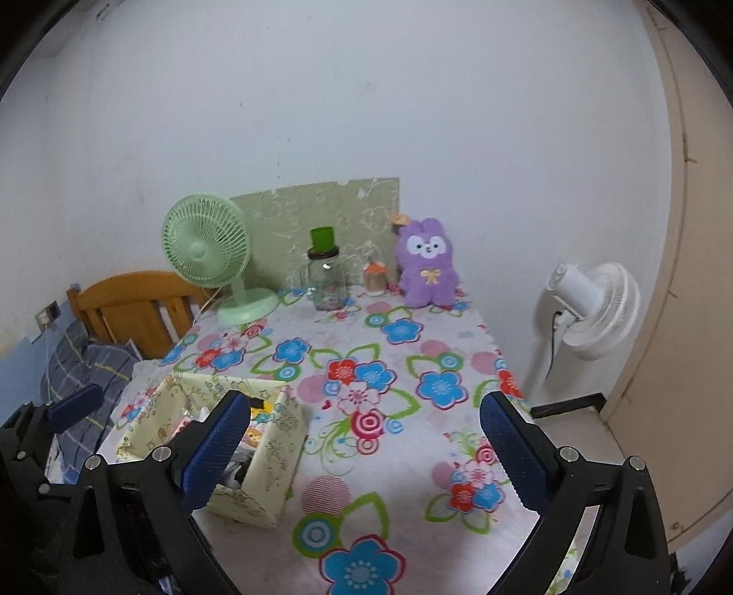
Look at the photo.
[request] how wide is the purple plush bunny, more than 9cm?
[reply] yes
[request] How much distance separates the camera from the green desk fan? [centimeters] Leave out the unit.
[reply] 49.2
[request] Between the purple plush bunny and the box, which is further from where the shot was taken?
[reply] purple plush bunny
